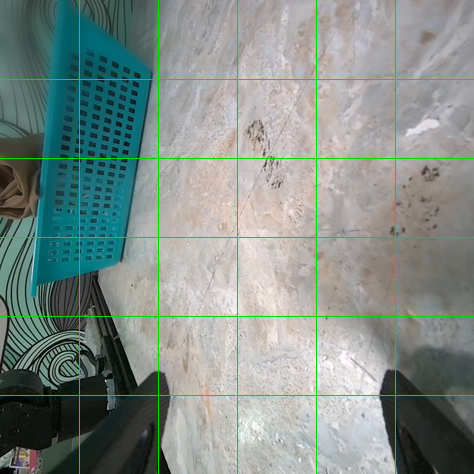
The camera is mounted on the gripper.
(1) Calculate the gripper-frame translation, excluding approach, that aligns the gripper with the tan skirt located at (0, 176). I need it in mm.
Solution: Left by 323 millimeters and up by 4 millimeters
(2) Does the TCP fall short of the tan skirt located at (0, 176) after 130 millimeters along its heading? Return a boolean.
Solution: True
